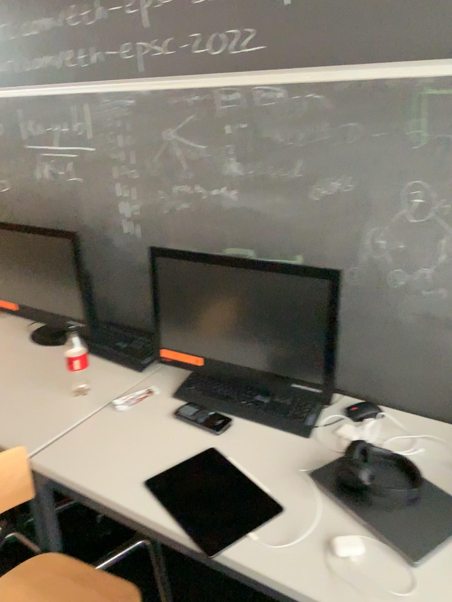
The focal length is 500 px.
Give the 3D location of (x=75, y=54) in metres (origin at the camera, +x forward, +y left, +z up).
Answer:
(1.88, 0.56, 0.90)

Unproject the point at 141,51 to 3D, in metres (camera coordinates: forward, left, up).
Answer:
(1.72, 0.29, 0.84)

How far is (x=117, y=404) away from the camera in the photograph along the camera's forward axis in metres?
1.51

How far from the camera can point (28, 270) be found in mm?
1877

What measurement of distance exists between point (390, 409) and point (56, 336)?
48.3 inches

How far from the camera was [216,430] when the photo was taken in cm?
140

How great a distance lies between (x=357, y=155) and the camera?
4.35 ft

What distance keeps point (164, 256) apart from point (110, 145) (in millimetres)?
514

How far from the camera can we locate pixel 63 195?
1988mm

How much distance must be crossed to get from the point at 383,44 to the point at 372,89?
161 millimetres

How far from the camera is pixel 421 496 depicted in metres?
1.13

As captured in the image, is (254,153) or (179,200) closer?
(254,153)

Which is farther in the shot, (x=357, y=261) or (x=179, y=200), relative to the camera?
(x=179, y=200)

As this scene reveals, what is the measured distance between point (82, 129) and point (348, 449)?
55.6 inches

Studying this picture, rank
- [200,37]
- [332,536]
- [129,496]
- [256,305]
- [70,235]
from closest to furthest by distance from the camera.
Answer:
[332,536]
[129,496]
[256,305]
[200,37]
[70,235]

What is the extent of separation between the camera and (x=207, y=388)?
155 cm

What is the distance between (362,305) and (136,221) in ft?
2.82

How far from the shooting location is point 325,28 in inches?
54.4

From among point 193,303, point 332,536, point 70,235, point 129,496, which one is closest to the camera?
point 332,536

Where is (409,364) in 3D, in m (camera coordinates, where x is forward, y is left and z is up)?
(1.43, -0.53, -0.20)

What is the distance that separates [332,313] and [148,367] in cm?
70

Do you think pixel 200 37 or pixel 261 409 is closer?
pixel 261 409

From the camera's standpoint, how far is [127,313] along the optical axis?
2.00 metres
